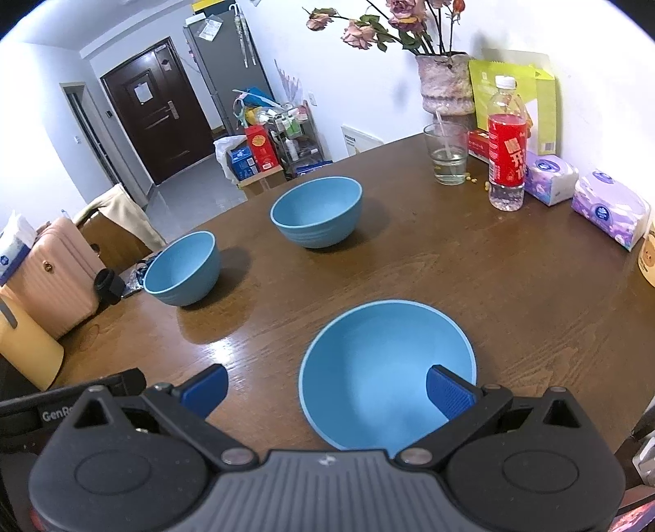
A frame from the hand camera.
* **point [570, 422]/point [133, 142] farther from lens:** point [133, 142]
* **point [229, 92] depth value (mm):** 2411
* **depth to point [337, 111] (mm):** 1417
* **point [379, 392] distance to camera (mm):** 289
